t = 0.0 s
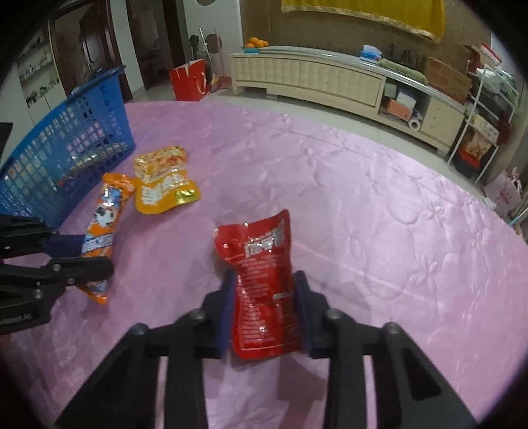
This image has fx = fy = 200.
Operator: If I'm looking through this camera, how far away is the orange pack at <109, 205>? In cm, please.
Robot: 12.2
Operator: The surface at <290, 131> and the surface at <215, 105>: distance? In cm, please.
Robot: 16.1
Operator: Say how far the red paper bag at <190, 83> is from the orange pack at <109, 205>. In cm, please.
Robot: 163.9
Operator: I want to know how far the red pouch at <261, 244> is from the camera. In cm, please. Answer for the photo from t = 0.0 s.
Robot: 13.5
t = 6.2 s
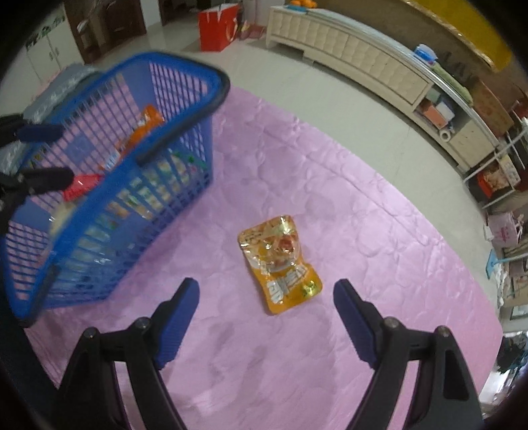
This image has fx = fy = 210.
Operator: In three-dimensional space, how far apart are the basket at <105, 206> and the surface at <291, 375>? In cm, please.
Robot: 22.0
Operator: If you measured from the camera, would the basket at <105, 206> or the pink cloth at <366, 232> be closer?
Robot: basket
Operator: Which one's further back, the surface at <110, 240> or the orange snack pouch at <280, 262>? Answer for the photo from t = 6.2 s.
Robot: orange snack pouch at <280, 262>
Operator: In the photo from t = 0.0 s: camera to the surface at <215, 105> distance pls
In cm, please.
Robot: 29.9
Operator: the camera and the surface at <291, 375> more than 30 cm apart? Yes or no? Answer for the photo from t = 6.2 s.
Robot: no
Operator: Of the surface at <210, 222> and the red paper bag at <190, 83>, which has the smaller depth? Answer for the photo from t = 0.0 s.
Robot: surface at <210, 222>
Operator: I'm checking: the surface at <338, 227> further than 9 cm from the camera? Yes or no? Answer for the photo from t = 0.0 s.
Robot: yes
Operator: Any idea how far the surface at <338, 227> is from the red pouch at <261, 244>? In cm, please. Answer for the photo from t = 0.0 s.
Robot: 6.2
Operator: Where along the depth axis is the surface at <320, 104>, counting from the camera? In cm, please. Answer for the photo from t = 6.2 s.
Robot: 95.5
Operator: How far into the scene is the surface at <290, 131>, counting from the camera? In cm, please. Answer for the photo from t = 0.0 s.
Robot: 23.4
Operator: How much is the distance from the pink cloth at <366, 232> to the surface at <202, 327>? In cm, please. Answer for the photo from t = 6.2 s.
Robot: 21.0
